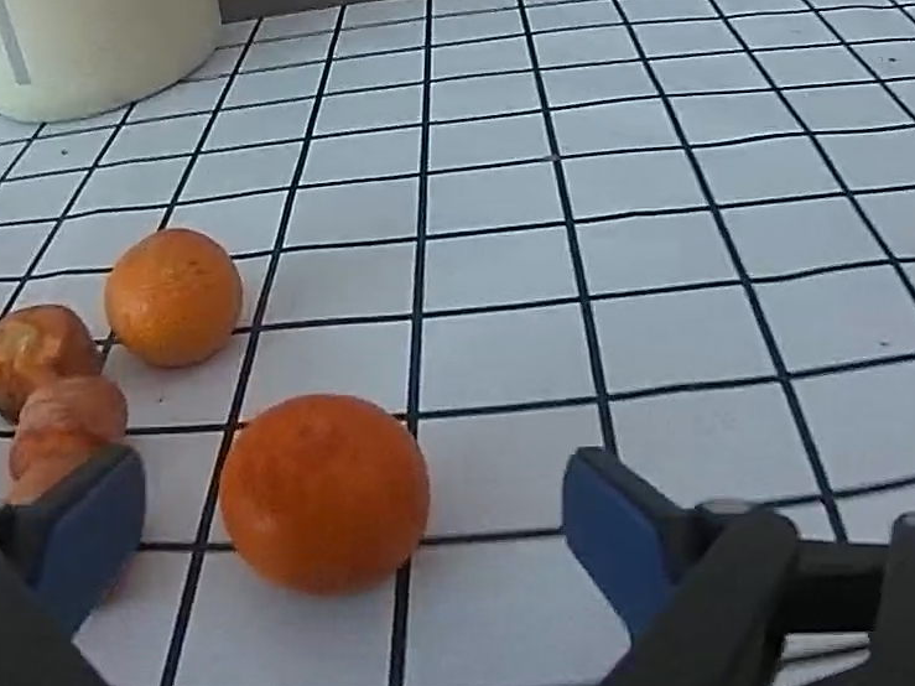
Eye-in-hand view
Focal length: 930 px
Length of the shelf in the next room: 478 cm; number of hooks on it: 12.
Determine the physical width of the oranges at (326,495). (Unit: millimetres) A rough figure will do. About 42 mm.
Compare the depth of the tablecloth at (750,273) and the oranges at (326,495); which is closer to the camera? The oranges.
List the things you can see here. Two orange fruits, carrots, gripper fingers, a white gridded surface, a pale rounded object
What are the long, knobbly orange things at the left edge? Carrots
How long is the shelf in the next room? 478 cm
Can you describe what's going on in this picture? A gripper with dark fingers and blue pads is held open over a white surface with a grid of black lines. Two round orange fruits and some carrots lie on the left side of the surface. Part of a pale, rounded object shows in the top left corner.
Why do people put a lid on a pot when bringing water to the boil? A lid keeps the heat in, so the water boils sooner.
